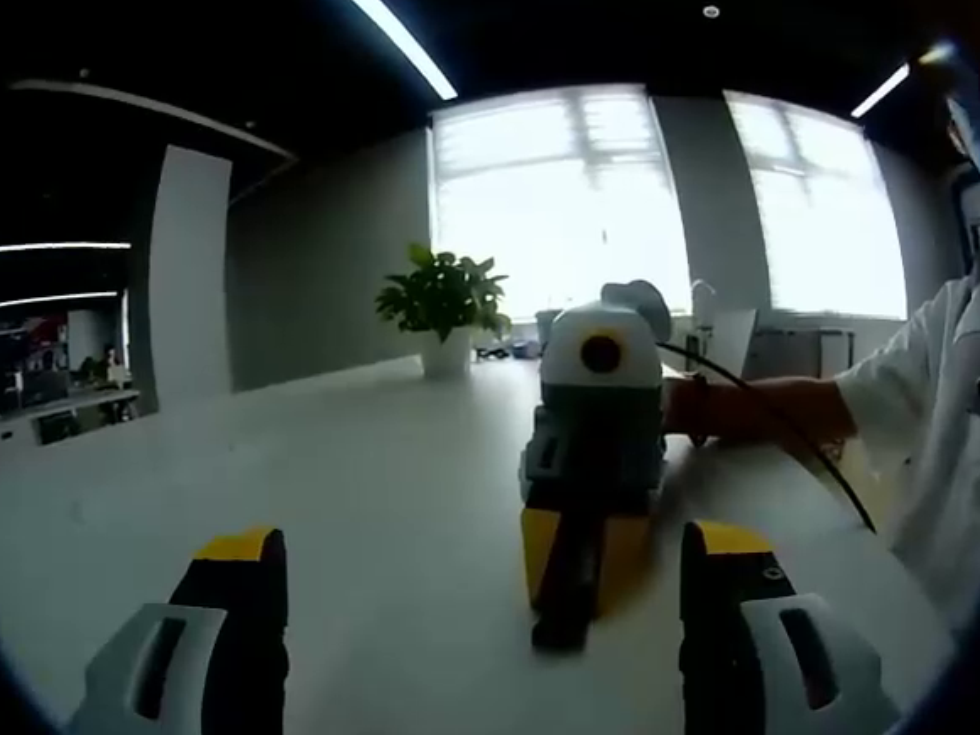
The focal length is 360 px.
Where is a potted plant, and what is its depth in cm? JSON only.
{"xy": [448, 299], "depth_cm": 89.0}
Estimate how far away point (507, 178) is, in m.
2.281
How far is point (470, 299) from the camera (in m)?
0.913
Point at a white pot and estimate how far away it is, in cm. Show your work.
Position in the image: (445, 359)
Endpoints: (422, 357), (470, 351)
Span in the image = √((470 − 422)² + (357 − 351)²) = 48 px
Physical span ≈ 13.0 cm
Distance = focal length × physical span / span in the image = 360 × 13.0 / 48 = 97.5 cm
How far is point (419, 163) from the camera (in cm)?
242.1
